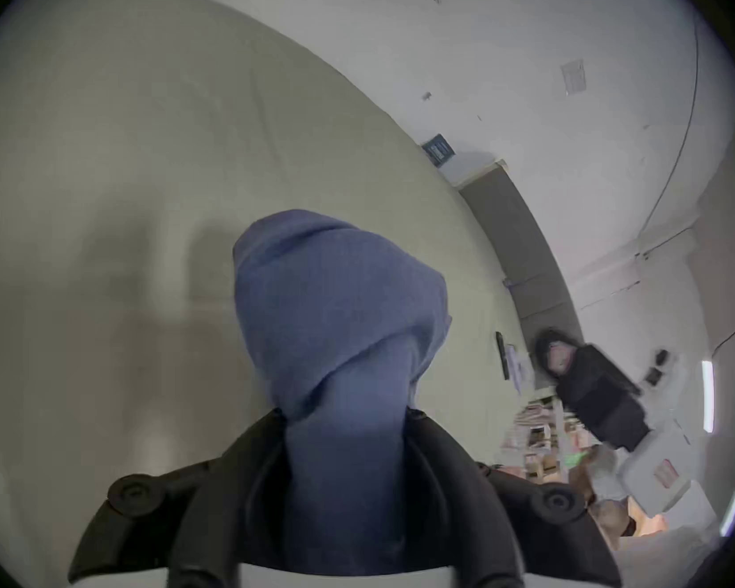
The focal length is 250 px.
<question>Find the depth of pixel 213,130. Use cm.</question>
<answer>15.8</answer>
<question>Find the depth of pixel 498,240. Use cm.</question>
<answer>112.7</answer>
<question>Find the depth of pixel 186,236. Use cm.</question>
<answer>12.2</answer>
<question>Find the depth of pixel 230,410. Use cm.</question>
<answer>11.0</answer>
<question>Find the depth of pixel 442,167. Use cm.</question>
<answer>124.5</answer>
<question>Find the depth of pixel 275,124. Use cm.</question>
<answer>23.0</answer>
